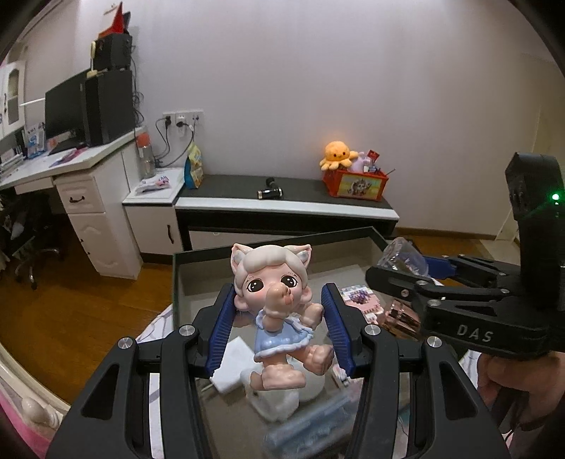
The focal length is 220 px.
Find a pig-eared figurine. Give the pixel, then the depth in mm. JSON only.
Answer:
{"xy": [277, 311], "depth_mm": 92}

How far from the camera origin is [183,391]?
4.6 centimetres

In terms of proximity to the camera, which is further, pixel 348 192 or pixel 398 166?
pixel 398 166

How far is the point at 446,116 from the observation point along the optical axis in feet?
3.35

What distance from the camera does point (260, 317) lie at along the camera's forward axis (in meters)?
0.10

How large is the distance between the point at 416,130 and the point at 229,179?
1256 mm

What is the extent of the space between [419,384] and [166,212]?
108.4 centimetres

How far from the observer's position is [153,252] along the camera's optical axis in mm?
1115

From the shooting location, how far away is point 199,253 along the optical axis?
0.24 meters

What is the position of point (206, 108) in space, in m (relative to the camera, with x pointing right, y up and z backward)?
(-0.386, 0.671, -1.007)

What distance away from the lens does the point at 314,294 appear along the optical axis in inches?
10.60

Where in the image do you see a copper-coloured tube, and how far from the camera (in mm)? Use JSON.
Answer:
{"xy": [403, 318], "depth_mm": 198}

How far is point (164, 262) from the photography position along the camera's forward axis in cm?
116.7

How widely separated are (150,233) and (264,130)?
2.757ft

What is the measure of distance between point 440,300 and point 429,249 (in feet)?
6.21

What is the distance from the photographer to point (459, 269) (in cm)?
13.5

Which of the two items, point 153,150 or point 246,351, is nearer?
point 246,351

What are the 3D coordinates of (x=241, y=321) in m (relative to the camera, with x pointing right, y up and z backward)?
(-0.020, -0.049, -0.111)
